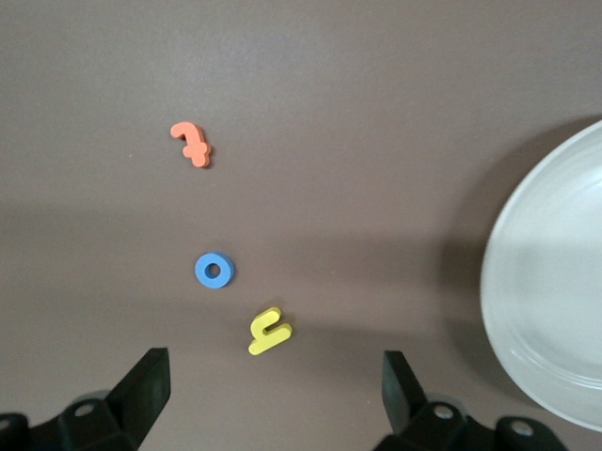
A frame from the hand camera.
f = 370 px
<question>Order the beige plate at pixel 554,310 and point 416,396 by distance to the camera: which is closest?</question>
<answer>point 416,396</answer>
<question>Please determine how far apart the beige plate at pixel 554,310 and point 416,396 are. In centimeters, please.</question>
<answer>17.2 cm</answer>
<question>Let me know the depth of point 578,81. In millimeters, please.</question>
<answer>212 mm</answer>
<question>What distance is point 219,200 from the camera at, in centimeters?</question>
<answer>24.7 cm</answer>
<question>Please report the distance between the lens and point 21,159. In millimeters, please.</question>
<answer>257 mm</answer>
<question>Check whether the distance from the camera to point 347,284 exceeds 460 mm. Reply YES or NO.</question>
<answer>NO</answer>
